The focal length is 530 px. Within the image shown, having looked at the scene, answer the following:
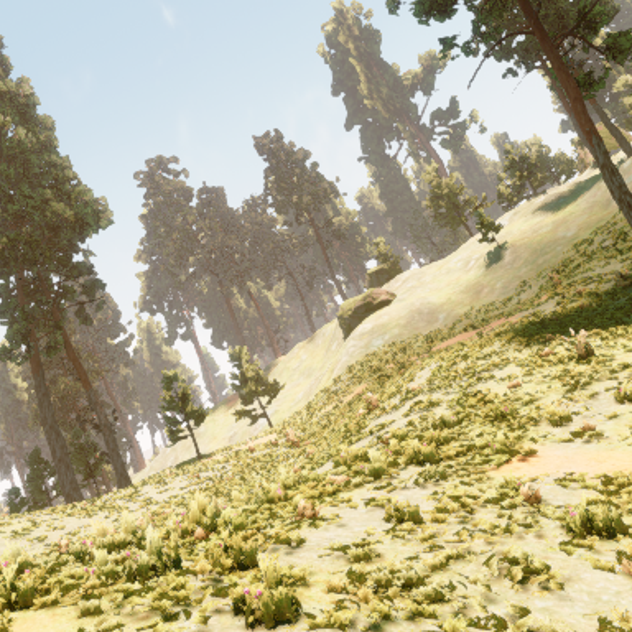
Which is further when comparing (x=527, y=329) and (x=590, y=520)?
(x=527, y=329)

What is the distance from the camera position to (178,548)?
272 inches

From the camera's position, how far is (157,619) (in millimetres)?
5073

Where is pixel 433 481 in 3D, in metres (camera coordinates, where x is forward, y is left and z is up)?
(10.09, -2.02, -2.94)

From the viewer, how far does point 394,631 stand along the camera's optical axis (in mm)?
5119

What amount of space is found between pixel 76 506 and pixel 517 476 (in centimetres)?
2012

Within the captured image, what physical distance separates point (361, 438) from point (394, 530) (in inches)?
332

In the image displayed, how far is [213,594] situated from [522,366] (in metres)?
12.9

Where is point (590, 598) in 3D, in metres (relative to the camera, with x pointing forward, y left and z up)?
(5.83, -2.63, -2.76)

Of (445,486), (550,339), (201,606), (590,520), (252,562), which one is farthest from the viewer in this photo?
(550,339)

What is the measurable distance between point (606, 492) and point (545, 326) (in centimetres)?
1322

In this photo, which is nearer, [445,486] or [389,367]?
[445,486]

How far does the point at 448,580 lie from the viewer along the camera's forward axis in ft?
20.4

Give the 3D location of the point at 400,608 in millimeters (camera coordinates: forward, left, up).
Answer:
(5537, -776, -2850)

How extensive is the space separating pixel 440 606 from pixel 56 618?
12.6ft

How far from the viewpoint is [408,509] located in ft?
26.3

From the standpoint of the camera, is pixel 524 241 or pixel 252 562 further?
pixel 524 241

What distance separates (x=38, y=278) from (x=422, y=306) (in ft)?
98.7

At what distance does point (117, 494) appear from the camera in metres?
25.0

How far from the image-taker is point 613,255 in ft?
93.5

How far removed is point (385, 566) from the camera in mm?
6265

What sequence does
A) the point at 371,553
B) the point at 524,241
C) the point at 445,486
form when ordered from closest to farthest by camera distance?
1. the point at 371,553
2. the point at 445,486
3. the point at 524,241

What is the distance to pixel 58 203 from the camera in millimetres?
39694
